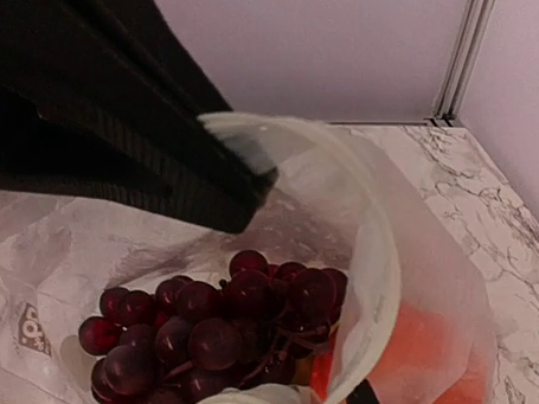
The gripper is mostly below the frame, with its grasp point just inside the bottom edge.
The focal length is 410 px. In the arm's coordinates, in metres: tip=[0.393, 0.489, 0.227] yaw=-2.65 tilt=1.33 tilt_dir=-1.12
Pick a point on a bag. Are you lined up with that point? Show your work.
Bag: at (31, 262)
Spot straight below the gripper: below the image
Offset right in the image ≈ -0.250 m
Offset up in the image ≈ 0.177 m
Image right, in the arm's axes = (cos(yaw), sin(yaw)) = (cos(-2.65), sin(-2.65)) = (-0.882, -0.472)
Image up, in the arm's axes = (-sin(yaw), cos(yaw)) = (0.472, -0.882)
Move = offset right × image right + offset up × image up = -0.250 × (-0.882, -0.472) + 0.177 × (0.472, -0.882) = (0.304, -0.038) m
Target = tip + move = (0.393, 0.489) + (0.304, -0.038) = (0.697, 0.451) m
Distance to move = √(0.304² + (-0.038)²) = 0.306 m
Lined up (within 0.02 m)? 0.306 ≥ 0.02, so no
